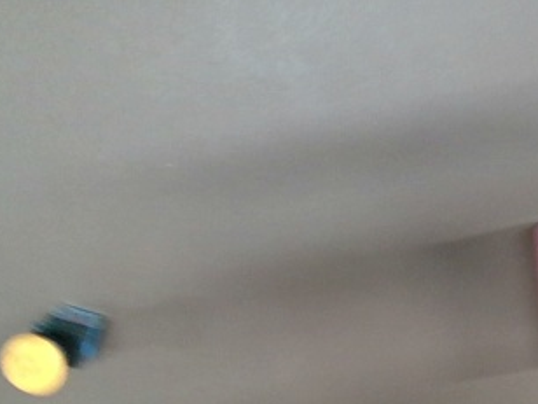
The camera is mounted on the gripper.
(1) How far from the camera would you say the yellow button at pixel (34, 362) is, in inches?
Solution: 17.2 inches
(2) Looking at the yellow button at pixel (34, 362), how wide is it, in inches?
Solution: 1.7 inches
